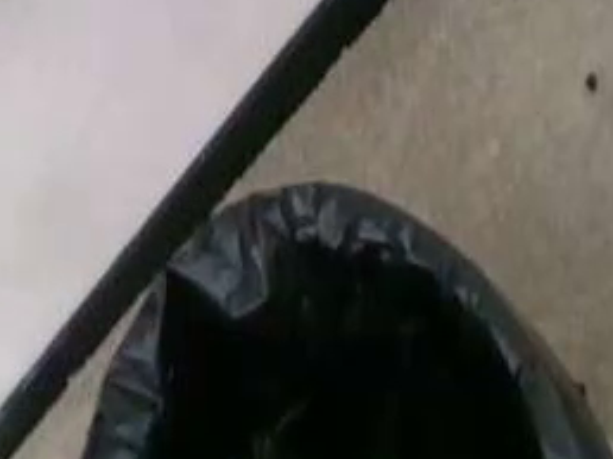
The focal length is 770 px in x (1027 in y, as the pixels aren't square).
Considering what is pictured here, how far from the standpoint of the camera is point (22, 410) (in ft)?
2.927

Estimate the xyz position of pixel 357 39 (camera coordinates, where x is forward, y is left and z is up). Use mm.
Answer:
(744, -46, 137)

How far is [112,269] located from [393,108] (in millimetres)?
330

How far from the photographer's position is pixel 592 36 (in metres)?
0.603

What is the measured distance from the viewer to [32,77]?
0.642 metres

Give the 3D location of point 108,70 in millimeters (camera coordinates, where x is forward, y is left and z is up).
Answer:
(671, 178, 107)

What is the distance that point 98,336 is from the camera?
86.1 centimetres

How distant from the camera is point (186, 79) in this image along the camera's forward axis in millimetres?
710

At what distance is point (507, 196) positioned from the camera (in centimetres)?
61.4

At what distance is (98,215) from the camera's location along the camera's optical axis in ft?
2.528

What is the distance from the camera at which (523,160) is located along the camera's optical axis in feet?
2.011

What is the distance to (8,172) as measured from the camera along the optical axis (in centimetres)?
69.4

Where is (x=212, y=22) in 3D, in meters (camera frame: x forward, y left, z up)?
(0.684, 0.085, 0.139)
